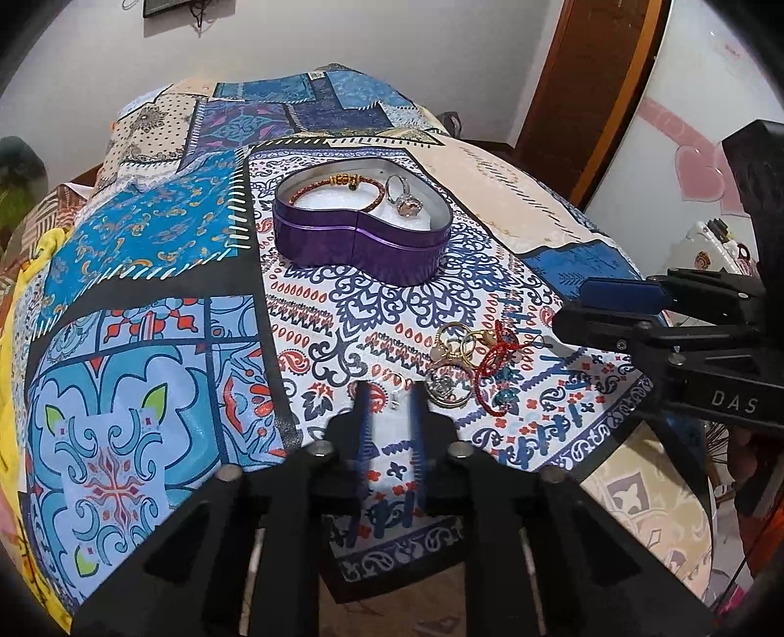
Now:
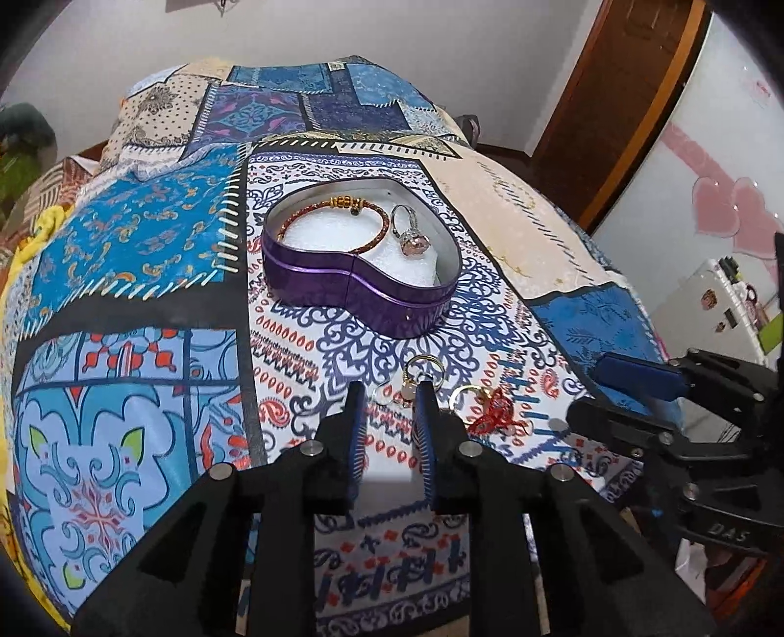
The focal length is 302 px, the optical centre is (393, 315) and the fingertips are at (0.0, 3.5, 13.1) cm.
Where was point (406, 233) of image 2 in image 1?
[401, 197]
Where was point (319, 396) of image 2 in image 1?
[336, 340]
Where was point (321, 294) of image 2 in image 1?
[329, 255]
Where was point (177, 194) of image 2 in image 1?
[182, 195]
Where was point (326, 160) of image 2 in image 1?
[320, 153]
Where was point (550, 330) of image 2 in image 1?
[543, 275]
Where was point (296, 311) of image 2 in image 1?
[308, 271]
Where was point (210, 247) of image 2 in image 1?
[222, 231]
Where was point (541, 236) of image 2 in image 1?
[526, 205]
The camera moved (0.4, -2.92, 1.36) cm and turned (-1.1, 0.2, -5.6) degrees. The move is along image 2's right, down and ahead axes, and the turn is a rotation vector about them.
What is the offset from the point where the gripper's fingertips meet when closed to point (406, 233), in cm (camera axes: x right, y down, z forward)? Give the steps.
Match in image 1: (401, 197)
Lens distortion: too large to triangulate
Estimated depth: about 15.9 cm
Right of the camera: about 0.7 cm
Down from the camera: about -4.5 cm
Offset = (right, down, depth) - fingertips = (0.7, -4.5, 15.9) - (0.0, 3.5, 13.1) = (0.7, -8.0, 2.8) cm
Between the fingers? no
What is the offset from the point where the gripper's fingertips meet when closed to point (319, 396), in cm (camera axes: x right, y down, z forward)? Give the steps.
Match in image 1: (336, 340)
Lens distortion: small
Without the rotation = (336, 340) rotated by (1.1, -0.2, 5.6) degrees = (333, 328)
Disparity in y = 328 - 396 = -68 px
Pixels from centre = 328 - 315 = 13 px
Depth = (focal length * move down - pixels from centre * move ahead) / disparity = (302 * (-2.92) - 13 * 1.36) / (-68) = (-881.84 - 17.68) / (-68) = -899.52 / (-68) = 13.2 cm
Right of the camera: about -3.4 cm
Down from the camera: about 3.7 cm
Offset = (right, down, depth) - fingertips = (-3.4, 3.7, 13.2) - (0.0, 3.5, 13.1) = (-3.4, 0.2, 0.1) cm
Between the fingers? maybe
